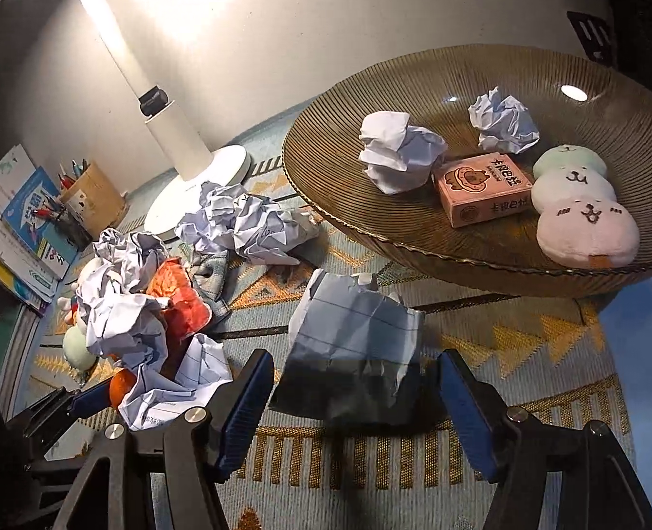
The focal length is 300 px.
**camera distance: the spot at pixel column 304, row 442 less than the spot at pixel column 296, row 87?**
Yes.

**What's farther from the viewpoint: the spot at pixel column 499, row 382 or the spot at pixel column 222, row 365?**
spot at pixel column 222, row 365

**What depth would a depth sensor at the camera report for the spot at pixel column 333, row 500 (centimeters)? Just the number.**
10.3

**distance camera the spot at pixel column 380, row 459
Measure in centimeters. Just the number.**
10.9

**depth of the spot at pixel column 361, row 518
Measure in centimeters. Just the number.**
9.3

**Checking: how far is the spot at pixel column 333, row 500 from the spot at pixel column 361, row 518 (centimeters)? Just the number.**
1.6

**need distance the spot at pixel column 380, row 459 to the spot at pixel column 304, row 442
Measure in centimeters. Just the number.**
3.8

